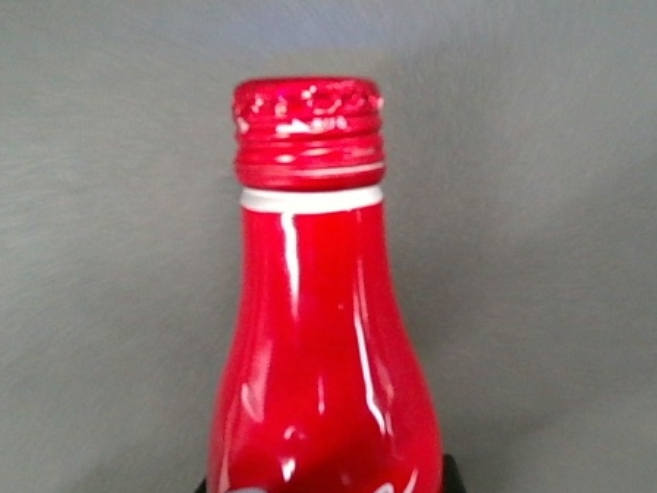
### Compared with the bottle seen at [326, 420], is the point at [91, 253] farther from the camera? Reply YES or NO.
YES

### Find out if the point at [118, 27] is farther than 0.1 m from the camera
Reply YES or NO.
YES

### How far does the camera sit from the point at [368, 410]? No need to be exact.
10 cm

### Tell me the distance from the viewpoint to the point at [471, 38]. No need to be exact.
14 cm

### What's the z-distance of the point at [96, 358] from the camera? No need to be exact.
16 cm

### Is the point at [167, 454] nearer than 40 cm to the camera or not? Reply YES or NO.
YES

